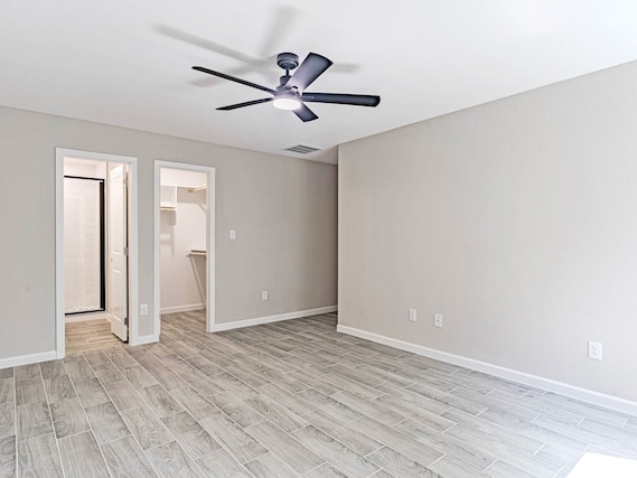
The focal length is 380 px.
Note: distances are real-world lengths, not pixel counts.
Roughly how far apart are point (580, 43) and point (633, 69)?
59 cm

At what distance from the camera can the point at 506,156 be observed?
3295 millimetres

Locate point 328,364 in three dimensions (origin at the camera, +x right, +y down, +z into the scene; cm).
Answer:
(10, 121, 367)

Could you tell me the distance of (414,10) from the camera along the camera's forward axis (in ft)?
6.79

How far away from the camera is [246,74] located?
9.49 ft

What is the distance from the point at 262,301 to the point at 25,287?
268 centimetres

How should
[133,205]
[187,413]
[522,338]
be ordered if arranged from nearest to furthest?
[187,413]
[522,338]
[133,205]

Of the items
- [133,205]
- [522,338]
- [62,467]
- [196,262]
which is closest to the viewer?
[62,467]

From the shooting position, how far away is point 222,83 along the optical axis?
3.03 m

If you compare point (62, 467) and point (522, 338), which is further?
point (522, 338)

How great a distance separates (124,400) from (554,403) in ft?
10.4

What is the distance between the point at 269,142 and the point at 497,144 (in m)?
2.71

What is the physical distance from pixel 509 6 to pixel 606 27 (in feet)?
2.24

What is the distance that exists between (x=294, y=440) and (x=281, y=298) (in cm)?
337

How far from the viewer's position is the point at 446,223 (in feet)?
12.4

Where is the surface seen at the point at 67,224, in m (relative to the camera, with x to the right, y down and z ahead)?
(-3.64, -0.21, 5.62)

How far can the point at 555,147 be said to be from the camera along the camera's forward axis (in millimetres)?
2982

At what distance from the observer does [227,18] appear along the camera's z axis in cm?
216

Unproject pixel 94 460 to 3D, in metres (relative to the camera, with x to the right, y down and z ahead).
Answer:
(-1.22, 1.21, 2.11)

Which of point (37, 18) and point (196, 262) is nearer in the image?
point (37, 18)

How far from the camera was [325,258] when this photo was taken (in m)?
6.17

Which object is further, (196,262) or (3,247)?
(196,262)

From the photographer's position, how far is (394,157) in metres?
4.28
